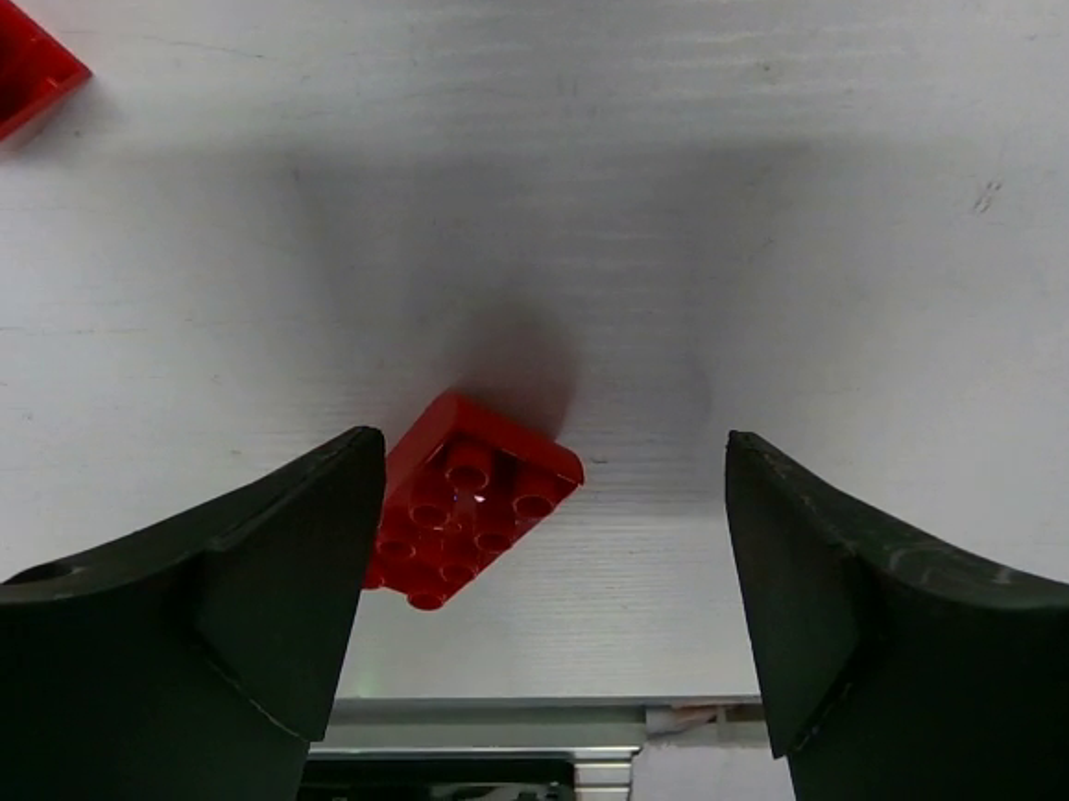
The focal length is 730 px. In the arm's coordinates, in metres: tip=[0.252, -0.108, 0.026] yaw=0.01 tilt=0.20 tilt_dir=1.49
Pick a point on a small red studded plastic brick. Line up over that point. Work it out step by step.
Small red studded plastic brick: pixel (473, 478)
Spot straight below the gripper: (551, 435)
Offset right in the image ≈ -0.016 m
Offset up in the image ≈ -0.006 m
Image right, in the arm's axes = (cos(yaw), sin(yaw)) = (cos(0.01), sin(0.01)) = (1.000, 0.010)
Image up, in the arm's axes = (-sin(yaw), cos(yaw)) = (-0.010, 1.000)
Move = offset right × image right + offset up × image up = -0.016 × (1.000, 0.010) + (-0.006) × (-0.010, 1.000) = (-0.016, -0.006) m
Goal = tip + move = (0.252, -0.108) + (-0.016, -0.006) = (0.236, -0.114) m
Length of the move = √((-0.016)² + (-0.006)²) = 0.017 m
Lined up before the move (within 0.02 m)? 0.017 < 0.02, so yes
